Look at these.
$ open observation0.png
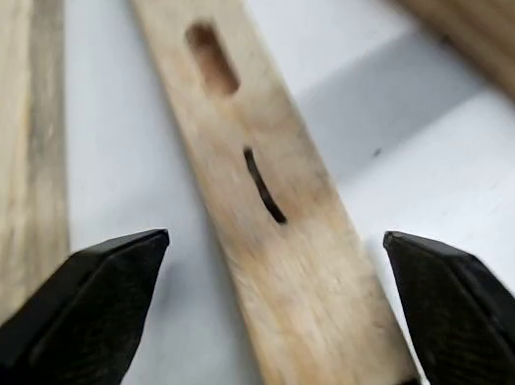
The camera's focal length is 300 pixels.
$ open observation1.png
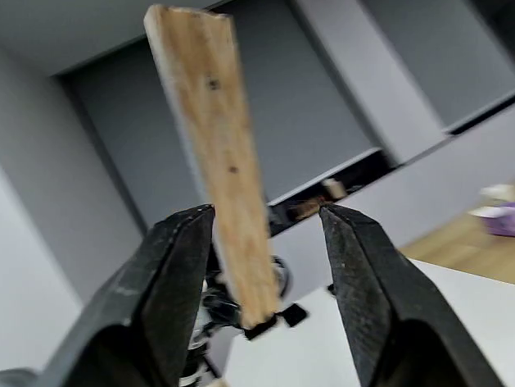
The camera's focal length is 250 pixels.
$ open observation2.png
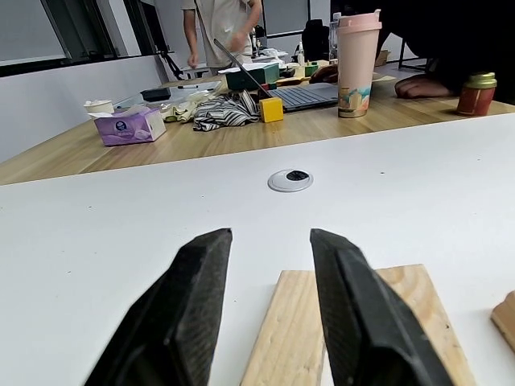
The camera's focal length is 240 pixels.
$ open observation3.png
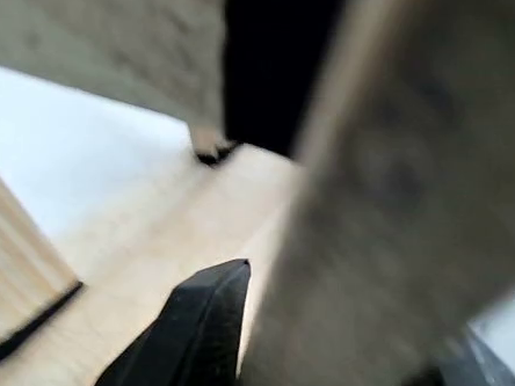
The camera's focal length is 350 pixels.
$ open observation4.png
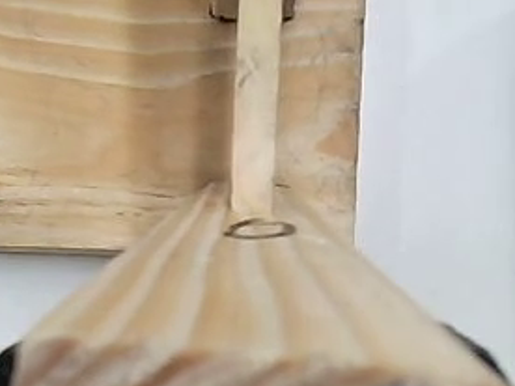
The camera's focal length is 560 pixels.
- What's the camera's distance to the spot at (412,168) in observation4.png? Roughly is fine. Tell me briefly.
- Around 0.28 m.
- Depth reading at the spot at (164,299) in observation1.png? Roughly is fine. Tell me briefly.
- The spot at (164,299) in observation1.png sits about 0.06 m away.
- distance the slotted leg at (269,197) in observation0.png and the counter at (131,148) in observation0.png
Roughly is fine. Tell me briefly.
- It comes to 0.06 m.
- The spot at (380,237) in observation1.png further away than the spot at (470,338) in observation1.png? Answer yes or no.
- yes
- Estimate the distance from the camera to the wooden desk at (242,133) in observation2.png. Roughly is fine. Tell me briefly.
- Somewhere near 0.54 m.
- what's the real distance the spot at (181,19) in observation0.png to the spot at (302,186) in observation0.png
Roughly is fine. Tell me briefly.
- They're about 0.08 m apart.
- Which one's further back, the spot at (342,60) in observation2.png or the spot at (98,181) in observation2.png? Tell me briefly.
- The spot at (342,60) in observation2.png lies farther out.
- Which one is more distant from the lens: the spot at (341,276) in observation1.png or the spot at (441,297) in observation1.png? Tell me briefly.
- The spot at (341,276) in observation1.png is the farther one.
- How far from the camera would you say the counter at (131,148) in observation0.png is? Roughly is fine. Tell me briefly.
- 0.12 m or so.
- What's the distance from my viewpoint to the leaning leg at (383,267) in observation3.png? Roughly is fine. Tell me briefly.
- Its depth is about 0.05 m.
